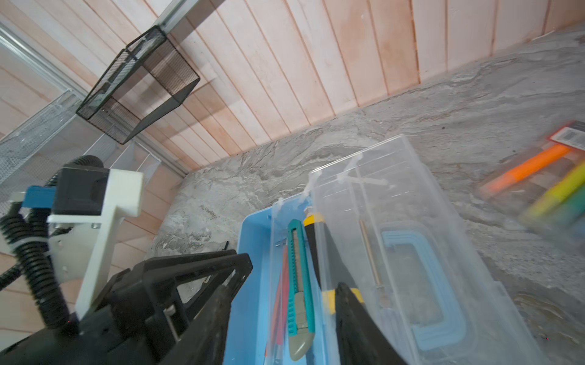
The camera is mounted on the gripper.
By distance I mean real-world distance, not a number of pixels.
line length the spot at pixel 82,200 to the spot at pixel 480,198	42.3 centimetres.
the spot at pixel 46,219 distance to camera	13.2 centimetres.
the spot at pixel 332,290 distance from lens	22.6 centimetres.
